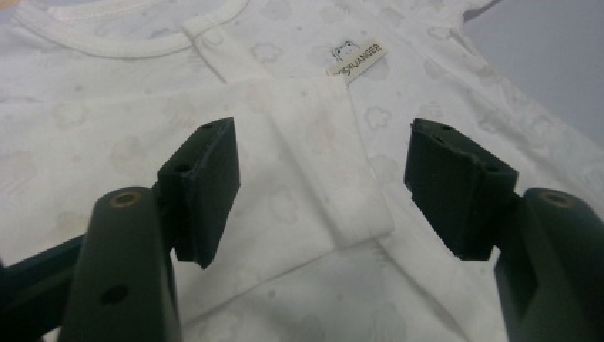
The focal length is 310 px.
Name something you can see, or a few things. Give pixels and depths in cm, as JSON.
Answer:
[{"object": "small sewn label", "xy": [356, 57], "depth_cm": 17.7}]

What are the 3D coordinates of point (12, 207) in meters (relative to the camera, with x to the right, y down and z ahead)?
(-0.109, 0.014, 0.115)

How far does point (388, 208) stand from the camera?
140mm

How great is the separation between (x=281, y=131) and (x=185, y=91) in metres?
0.051

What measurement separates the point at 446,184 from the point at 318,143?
0.229 ft

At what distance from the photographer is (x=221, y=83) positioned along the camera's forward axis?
0.509 feet

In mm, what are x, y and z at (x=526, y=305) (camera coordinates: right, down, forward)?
(45, 27, 61)

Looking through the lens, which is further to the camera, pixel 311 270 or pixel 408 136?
pixel 408 136

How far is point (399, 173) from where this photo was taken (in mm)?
156

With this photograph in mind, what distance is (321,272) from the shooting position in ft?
0.436

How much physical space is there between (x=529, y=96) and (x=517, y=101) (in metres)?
0.013

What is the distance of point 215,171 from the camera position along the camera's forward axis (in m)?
0.090

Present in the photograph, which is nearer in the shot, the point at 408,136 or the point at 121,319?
the point at 121,319

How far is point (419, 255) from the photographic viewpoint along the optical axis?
0.141 metres

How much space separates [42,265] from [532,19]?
0.303 metres

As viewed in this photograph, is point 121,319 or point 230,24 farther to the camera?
point 230,24

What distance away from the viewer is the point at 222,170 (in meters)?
0.096

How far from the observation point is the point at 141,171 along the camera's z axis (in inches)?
5.22
